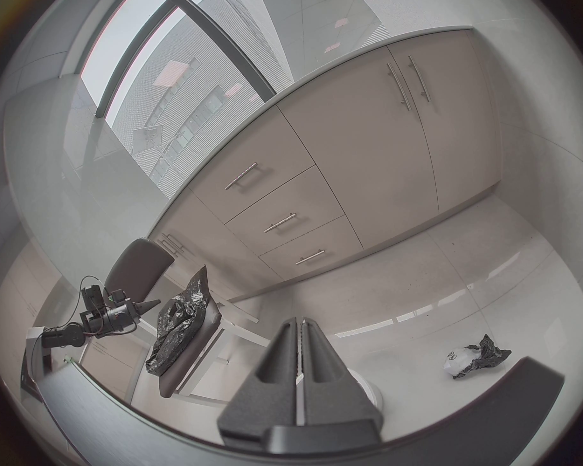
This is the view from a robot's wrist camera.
the spot at (336, 209) depth estimate (inches) = 23
the spot at (400, 336) distance to camera (inches) = 18
more remote of the spot at (161, 177) and the spot at (439, 217) = spot at (161, 177)
farther from camera (the spot at (169, 233) vs the spot at (205, 161)) = spot at (169, 233)
the spot at (440, 246) distance from lens (inches) = 22
the spot at (161, 177) to the spot at (439, 217) dist (inches) = 76
distance from the spot at (400, 336) to the spot at (169, 233) (inches) = 44
the spot at (336, 209) ↔ the spot at (440, 246) distance (inches) = 20
